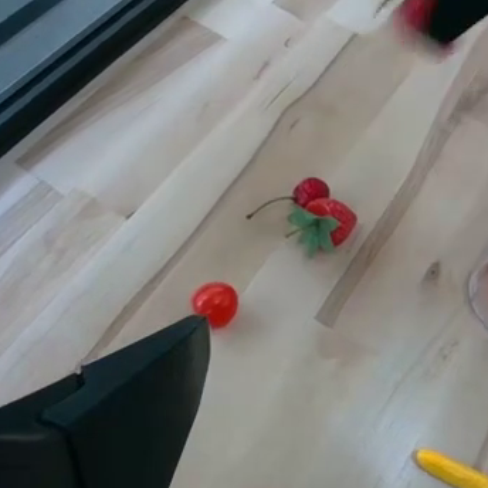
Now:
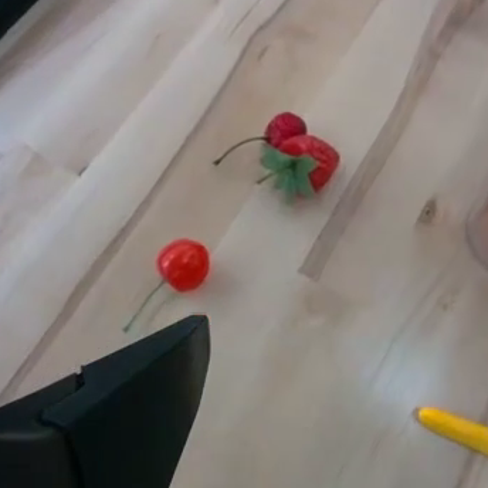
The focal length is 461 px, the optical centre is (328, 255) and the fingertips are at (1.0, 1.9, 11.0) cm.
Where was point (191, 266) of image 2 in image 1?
[222, 307]
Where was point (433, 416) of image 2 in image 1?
[430, 458]
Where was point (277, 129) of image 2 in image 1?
[304, 192]
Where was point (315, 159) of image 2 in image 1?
[337, 220]
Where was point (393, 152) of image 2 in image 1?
[404, 217]
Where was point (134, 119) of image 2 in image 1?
[178, 174]
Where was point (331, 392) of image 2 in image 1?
[337, 430]
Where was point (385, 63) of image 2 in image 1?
[401, 139]
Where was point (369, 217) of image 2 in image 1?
[380, 274]
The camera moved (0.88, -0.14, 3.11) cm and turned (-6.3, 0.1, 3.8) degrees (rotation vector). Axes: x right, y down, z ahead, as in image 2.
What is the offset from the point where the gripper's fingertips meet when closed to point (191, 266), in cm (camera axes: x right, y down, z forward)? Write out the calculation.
Match in image 1: (222, 307)
Lens distortion: small
With the camera's turn undone = (222, 307) rotated by (6.3, -0.1, -3.8) degrees = (224, 263)
Disparity in x = 224 - 191 = 33 px
Pixels from centre = 224 - 328 = -104 px
Depth = (focal length × move right - pixels from centre × move ahead) / disparity = (461 × 0.88 - (-104) × 3.11) / 33 = (405.68 - (-323.44)) / 33 = 729.12 / 33 = 22.1 cm
Right of the camera = (x - centre x) × depth / focal length = (191 - 328) × 22.1 / 461 = -6.6 cm
Down from the camera = (y - centre y) × depth / focal length = (266 - 255) × 22.1 / 461 = 0.5 cm
From the fingertips = (right, down, depth) - fingertips = (-6.6, 0.5, 22.1) - (1.0, 1.9, 11.0) = (-7.6, -1.4, 11.1) cm
Between the fingers? no
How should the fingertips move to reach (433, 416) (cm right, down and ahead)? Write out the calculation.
Match in image 1: (430, 458)
Lens distortion: small
With the camera's turn undone = (430, 458) rotated by (6.3, -0.1, -3.8) degrees = (436, 393)
Disparity in y = 393 - 416 = -23 px
Pixels from centre = 393 - 255 = 138 px
Depth = (focal length × move down - pixels from centre × move ahead) / disparity = (461 × (-0.14) - 138 × 3.11) / (-23) = (-64.54 - 429.18) / (-23) = -493.72 / (-23) = 21.5 cm
Right of the camera = (x - centre x) × depth / focal length = (433 - 328) × 21.5 / 461 = 4.9 cm
Down from the camera = (y - centre y) × depth / focal length = (416 - 255) × 21.5 / 461 = 7.5 cm
From the fingertips = (right, down, depth) - fingertips = (4.9, 7.5, 21.5) - (1.0, 1.9, 11.0) = (3.9, 5.6, 10.5) cm
Between the fingers? no
